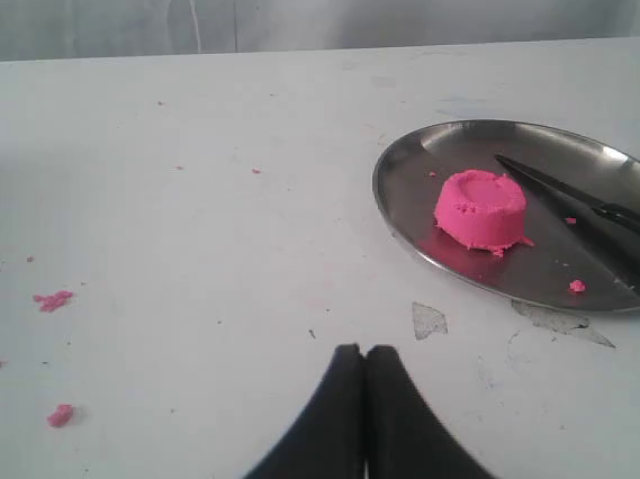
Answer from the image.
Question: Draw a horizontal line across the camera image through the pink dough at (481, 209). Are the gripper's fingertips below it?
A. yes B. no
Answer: A. yes

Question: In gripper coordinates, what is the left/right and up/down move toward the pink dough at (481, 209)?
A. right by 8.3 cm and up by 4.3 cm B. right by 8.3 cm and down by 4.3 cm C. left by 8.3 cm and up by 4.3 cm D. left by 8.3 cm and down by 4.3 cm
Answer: B. right by 8.3 cm and down by 4.3 cm

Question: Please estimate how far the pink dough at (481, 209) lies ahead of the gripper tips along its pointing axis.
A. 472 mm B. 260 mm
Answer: B. 260 mm

